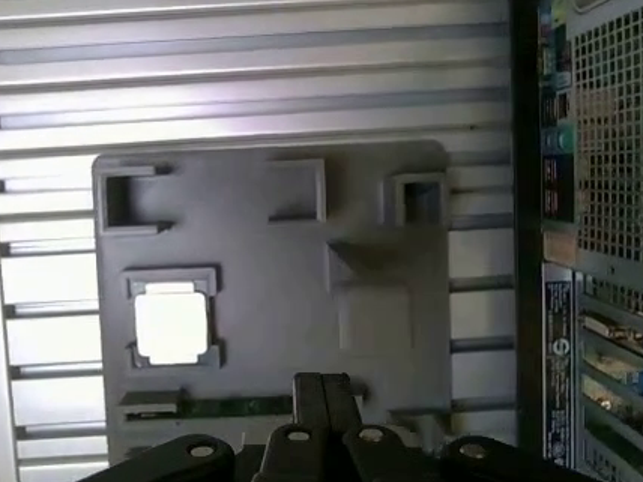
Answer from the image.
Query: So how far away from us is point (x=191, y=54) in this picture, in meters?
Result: 0.346 m
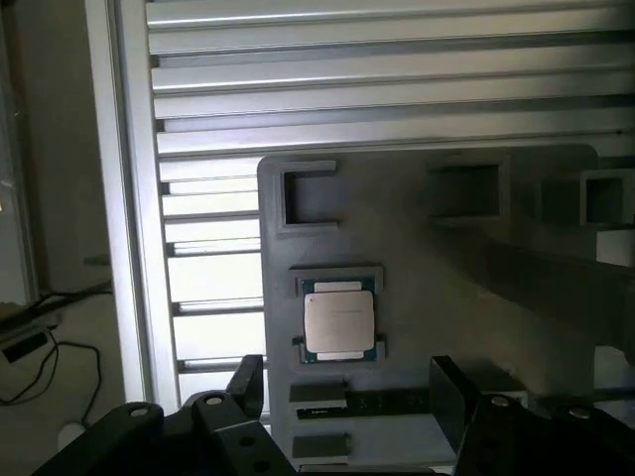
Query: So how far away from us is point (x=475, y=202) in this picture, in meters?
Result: 0.235 m
